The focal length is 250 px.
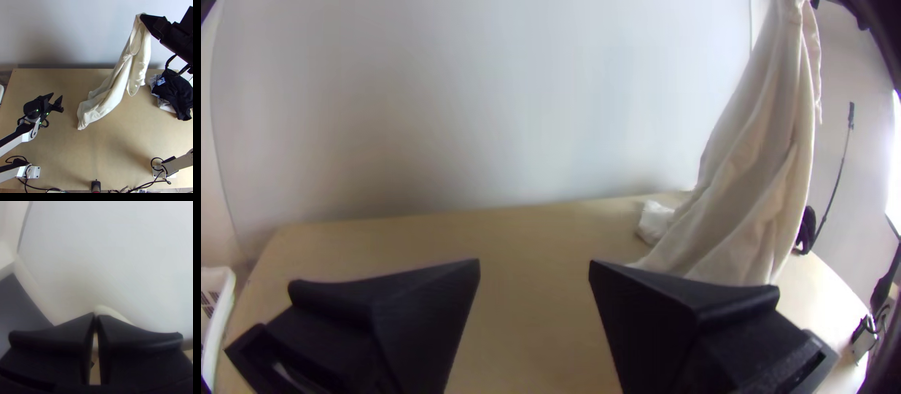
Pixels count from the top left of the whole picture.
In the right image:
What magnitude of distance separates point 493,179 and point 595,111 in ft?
0.938

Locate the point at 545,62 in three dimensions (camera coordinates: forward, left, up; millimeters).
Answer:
(464, -25, 288)

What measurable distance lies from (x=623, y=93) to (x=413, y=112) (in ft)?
1.572

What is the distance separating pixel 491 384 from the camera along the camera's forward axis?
0.567ft

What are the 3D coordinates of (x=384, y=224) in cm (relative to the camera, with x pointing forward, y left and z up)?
(36.0, 24.2, -3.7)

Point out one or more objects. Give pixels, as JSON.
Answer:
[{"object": "hanging shirt", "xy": [747, 168]}]

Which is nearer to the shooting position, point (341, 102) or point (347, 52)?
point (347, 52)

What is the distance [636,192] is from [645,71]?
1.193 feet

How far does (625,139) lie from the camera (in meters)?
0.626

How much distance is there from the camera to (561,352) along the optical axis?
20.9cm

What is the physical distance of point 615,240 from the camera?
0.384 metres

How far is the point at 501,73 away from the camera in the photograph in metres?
0.448

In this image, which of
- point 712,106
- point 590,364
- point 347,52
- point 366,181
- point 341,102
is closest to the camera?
point 590,364

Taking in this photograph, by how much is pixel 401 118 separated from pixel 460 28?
20.9cm

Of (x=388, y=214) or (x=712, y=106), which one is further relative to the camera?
(x=712, y=106)

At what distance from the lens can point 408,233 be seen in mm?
350

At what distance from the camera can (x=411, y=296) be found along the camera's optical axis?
0.052 m

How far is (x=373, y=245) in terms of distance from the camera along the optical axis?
0.312 m
